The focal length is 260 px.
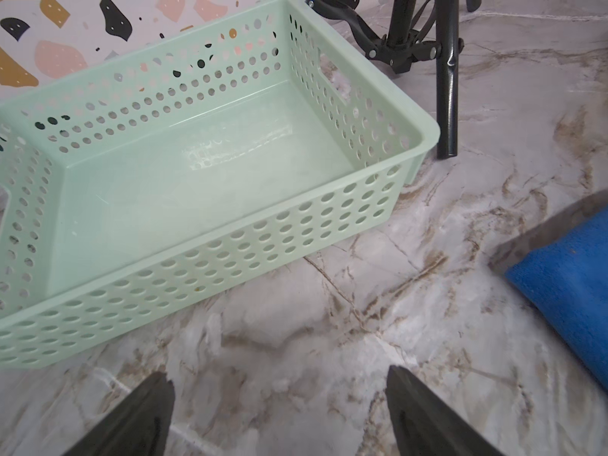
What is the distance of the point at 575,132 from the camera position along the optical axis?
0.851ft

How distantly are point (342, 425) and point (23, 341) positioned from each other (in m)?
0.196

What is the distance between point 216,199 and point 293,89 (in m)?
0.171

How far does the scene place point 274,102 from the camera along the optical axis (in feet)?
1.028

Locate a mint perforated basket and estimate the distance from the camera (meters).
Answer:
(425, 138), 0.155 meters

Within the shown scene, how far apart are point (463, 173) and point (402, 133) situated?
4.21 inches

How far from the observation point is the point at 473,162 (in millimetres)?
251

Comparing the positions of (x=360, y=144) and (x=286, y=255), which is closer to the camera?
(x=286, y=255)

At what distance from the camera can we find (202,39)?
266 mm

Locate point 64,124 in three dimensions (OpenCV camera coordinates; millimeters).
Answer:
(-267, -108, 263)

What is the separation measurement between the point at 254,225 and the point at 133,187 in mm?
204

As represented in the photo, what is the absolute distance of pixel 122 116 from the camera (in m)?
0.282

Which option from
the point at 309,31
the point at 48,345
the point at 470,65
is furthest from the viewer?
the point at 470,65

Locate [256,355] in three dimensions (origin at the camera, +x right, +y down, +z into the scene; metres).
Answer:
(-0.035, 0.085, 0.177)

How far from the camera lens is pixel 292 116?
0.298 meters

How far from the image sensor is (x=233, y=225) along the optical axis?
137 mm

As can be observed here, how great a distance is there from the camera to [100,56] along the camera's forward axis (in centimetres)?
32.7

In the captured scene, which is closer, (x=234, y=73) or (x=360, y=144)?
(x=360, y=144)
